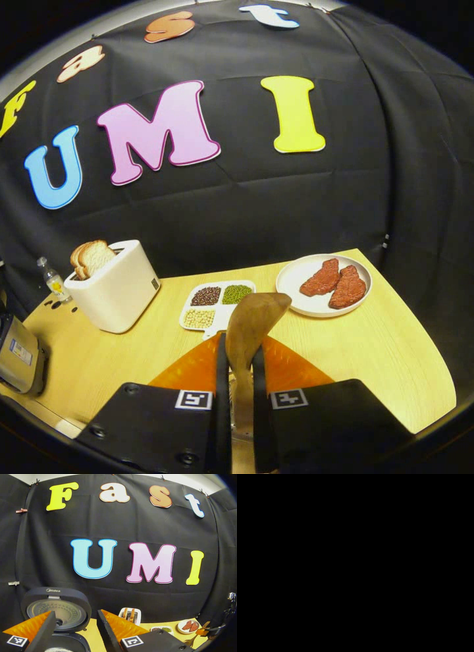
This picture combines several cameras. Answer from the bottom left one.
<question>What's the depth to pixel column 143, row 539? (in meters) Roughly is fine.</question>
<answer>About 0.80 m.</answer>
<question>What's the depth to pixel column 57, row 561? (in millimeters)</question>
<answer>Somewhere near 774 mm.</answer>
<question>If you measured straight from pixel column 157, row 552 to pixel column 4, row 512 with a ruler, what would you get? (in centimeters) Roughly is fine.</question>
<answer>Estimated: 127 cm.</answer>
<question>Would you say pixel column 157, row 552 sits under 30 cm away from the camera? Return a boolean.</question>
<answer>false</answer>
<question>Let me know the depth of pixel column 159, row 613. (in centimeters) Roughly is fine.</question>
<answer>Close to 80 cm.</answer>
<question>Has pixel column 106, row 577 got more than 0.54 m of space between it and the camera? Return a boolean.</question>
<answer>true</answer>
